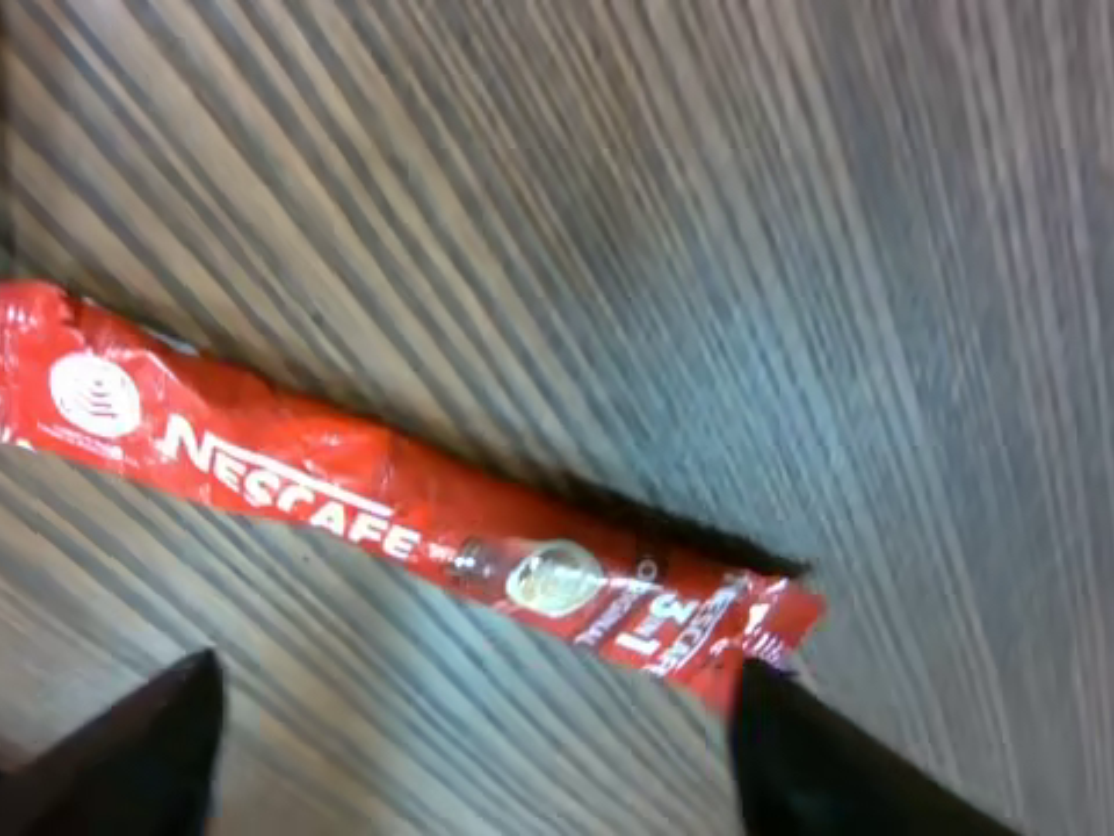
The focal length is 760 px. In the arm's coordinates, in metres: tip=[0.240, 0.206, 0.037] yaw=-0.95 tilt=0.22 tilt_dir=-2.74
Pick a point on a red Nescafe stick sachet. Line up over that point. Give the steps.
Red Nescafe stick sachet: pixel (391, 502)
Where the gripper would land: (491, 444)
Error right in the image ≈ -0.017 m
Error up in the image ≈ -0.009 m
Image right, in the arm's axes = (cos(yaw), sin(yaw)) = (cos(-0.95), sin(-0.95)) = (0.582, -0.813)
Image up, in the arm's axes = (-sin(yaw), cos(yaw)) = (0.813, 0.582)
Move = error right × image right + error up × image up = -0.017 × (0.582, -0.813) + (-0.009) × (0.813, 0.582) = (-0.017, 0.009) m
Goal = tip + move = (0.240, 0.206) + (-0.017, 0.009) = (0.223, 0.215) m
Length of the move = √((-0.017)² + 0.009²) = 0.019 m
Lined up before the move (within 0.02 m)? 0.019 < 0.02, so yes
